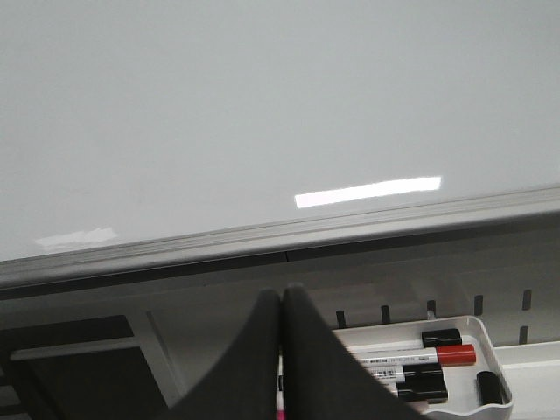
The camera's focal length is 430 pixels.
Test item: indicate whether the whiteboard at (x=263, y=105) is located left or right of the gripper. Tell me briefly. Hmm, left.
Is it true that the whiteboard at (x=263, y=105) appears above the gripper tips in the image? Yes.
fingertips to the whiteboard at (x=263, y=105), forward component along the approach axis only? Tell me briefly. Roughly 21.6cm ahead of the tips.
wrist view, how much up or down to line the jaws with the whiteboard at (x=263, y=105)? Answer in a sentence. I'd say 2.7cm up.
